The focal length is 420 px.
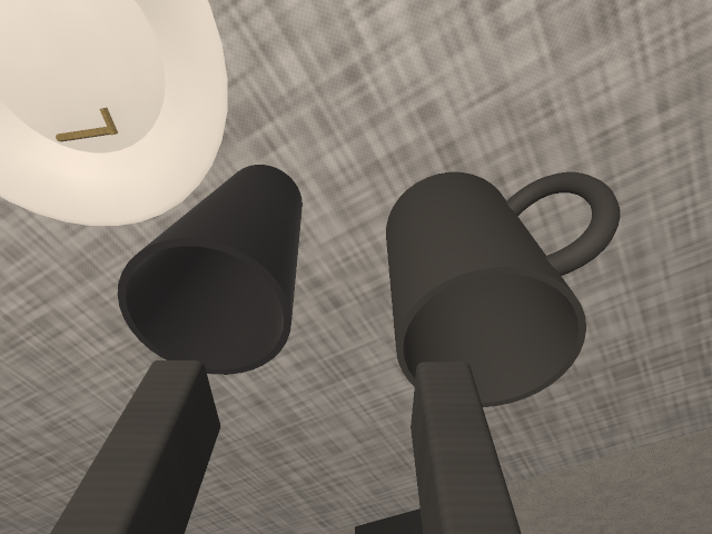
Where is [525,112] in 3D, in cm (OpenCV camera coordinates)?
(9.0, -8.2, 22.0)

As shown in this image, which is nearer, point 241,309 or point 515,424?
point 241,309

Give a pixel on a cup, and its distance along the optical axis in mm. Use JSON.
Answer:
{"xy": [218, 286], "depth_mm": 211}

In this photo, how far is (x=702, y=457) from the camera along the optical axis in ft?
5.984

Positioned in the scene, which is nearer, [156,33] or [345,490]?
[156,33]

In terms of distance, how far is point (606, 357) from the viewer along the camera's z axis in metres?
0.311

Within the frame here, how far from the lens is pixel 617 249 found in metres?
0.262

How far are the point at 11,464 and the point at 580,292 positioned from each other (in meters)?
0.526

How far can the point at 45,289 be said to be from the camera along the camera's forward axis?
28.8cm

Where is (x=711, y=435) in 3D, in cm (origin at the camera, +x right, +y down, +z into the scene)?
(149.1, 70.7, 174.3)

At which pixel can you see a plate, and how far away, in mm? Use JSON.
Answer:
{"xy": [121, 73], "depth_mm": 210}

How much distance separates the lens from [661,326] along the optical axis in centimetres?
29.4

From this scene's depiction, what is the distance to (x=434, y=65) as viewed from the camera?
0.209m

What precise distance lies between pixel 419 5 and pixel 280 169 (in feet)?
0.356

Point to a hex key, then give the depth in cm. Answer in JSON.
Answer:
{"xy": [91, 132], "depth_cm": 22.2}

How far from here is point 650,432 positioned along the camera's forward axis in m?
0.356

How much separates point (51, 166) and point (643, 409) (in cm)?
45.4

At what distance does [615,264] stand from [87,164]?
325 millimetres

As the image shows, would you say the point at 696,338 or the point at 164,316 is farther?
the point at 696,338

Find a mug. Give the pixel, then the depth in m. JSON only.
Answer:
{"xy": [490, 310], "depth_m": 0.237}

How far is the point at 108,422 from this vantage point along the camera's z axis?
1.191 ft
